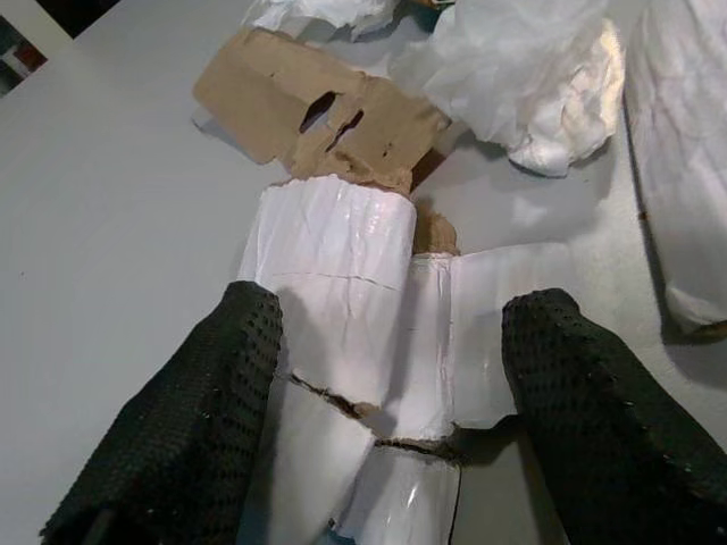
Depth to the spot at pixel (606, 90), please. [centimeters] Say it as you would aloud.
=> Twelve centimetres
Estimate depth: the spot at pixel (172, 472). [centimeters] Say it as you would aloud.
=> Six centimetres
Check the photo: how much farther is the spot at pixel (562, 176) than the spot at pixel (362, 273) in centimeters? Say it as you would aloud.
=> Two centimetres
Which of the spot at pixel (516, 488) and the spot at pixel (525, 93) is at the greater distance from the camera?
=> The spot at pixel (525, 93)
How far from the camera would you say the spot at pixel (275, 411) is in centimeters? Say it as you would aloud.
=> Nine centimetres
